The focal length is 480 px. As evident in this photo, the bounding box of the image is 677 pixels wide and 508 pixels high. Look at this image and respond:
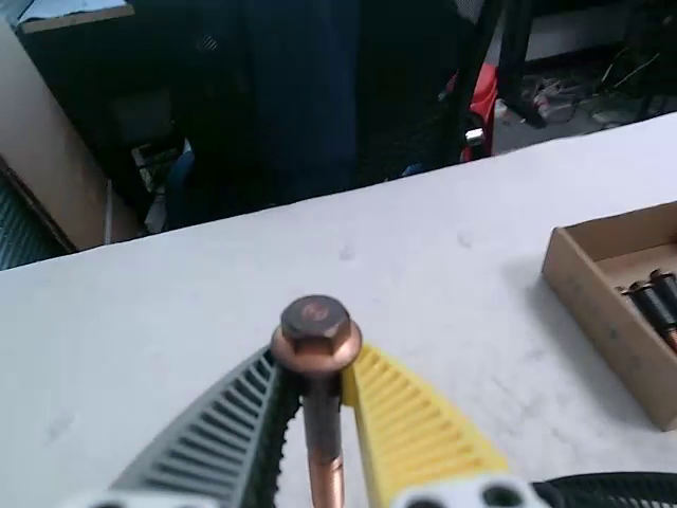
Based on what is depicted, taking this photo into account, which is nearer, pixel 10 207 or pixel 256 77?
pixel 256 77

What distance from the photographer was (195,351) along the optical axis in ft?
1.247

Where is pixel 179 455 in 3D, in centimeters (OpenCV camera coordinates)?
(-2.8, 3.5, 8.5)

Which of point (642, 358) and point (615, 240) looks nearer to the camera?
point (642, 358)

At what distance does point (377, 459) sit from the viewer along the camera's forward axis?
0.086 m

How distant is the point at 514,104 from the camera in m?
2.114

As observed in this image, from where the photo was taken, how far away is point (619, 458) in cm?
28.9

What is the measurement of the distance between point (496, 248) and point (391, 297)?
0.113m

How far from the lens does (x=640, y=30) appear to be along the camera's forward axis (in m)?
2.081

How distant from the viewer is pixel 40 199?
1.028 metres

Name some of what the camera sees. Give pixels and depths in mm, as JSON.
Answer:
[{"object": "copper bolt", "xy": [317, 370], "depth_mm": 111}]

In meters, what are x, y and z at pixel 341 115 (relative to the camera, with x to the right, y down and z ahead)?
(0.002, -0.154, 0.525)

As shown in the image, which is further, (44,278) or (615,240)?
(44,278)

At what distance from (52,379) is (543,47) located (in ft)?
7.921

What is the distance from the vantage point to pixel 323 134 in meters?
0.526

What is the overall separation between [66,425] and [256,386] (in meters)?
0.308

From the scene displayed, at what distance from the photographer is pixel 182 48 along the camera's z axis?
52.8 cm

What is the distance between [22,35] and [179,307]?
4.137 ft
